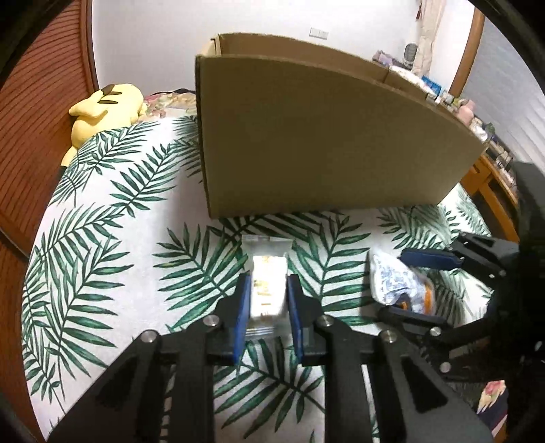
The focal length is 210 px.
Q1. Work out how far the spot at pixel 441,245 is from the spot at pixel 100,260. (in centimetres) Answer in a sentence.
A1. The distance separating the spot at pixel 441,245 and the spot at pixel 100,260 is roughly 35.0 centimetres.

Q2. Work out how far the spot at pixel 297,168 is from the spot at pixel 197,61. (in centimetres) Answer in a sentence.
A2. The distance separating the spot at pixel 297,168 and the spot at pixel 197,61 is roughly 9.1 centimetres.

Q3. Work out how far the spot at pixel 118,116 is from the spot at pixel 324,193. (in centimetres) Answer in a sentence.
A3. The distance separating the spot at pixel 118,116 and the spot at pixel 324,193 is roughly 84.1 centimetres.

